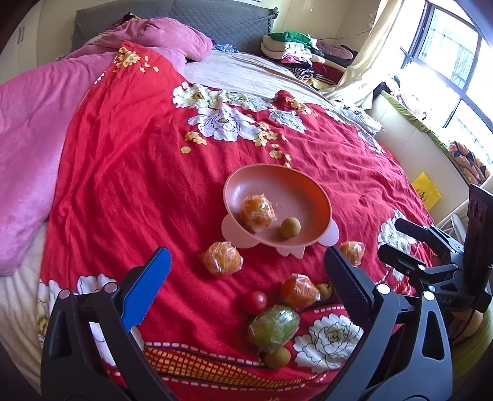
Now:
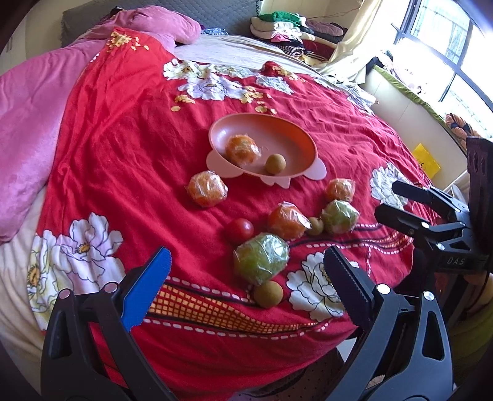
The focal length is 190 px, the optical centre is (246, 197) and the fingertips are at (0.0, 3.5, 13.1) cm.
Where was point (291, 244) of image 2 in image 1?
[300, 310]
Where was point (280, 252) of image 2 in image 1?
[291, 325]
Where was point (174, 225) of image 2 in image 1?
[189, 299]
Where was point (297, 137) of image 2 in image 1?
[312, 194]
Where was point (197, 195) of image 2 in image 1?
[214, 269]
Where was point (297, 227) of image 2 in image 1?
[308, 300]
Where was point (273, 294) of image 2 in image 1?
[283, 359]
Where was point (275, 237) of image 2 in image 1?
[287, 311]
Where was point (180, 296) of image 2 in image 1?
[198, 362]
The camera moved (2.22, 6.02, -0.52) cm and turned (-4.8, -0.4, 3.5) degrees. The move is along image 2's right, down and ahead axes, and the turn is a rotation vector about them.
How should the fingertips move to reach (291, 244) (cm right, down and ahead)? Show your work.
In image 1: (300, 310)
Lens distortion: too large to triangulate
Estimated depth ≈ 20.2 cm
Right of the camera ≈ 5.0 cm
Down from the camera ≈ 5.2 cm
Offset = (right, down, depth) - fingertips = (5.0, 5.2, 20.2) - (0.0, 3.5, 13.1) = (5.0, 1.7, 7.1) cm
Is that point where the fingertips would close? no
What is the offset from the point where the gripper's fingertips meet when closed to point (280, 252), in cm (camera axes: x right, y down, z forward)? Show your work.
In image 1: (291, 325)
Lens distortion: too large to triangulate
Estimated depth ≈ 16.8 cm
Right of the camera ≈ 3.2 cm
Down from the camera ≈ 5.1 cm
Offset = (right, down, depth) - fingertips = (3.2, 5.1, 16.8) - (0.0, 3.5, 13.1) = (3.2, 1.6, 3.7) cm
Is that point where the fingertips would close? no
